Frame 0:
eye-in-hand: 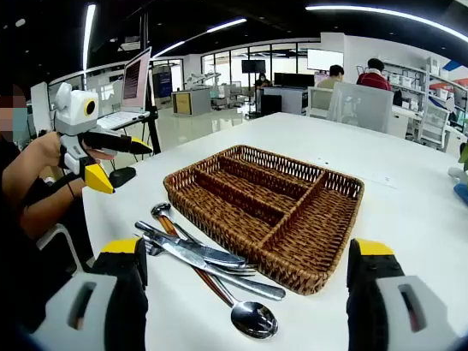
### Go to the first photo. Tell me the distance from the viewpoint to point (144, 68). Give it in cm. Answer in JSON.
{"result_cm": 50.7}

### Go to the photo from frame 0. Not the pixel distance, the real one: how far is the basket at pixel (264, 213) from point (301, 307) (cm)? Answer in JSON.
{"result_cm": 16.8}

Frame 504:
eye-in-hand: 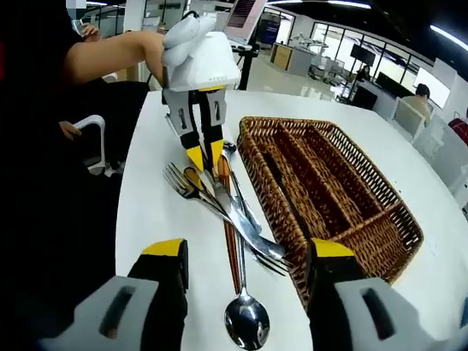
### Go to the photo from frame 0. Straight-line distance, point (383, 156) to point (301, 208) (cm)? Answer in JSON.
{"result_cm": 48.9}

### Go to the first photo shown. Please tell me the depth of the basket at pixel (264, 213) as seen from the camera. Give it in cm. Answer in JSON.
{"result_cm": 29.9}

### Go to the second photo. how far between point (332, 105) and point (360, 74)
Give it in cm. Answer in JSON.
{"result_cm": 375.3}

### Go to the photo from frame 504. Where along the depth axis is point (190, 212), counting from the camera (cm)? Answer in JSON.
{"result_cm": 23.3}

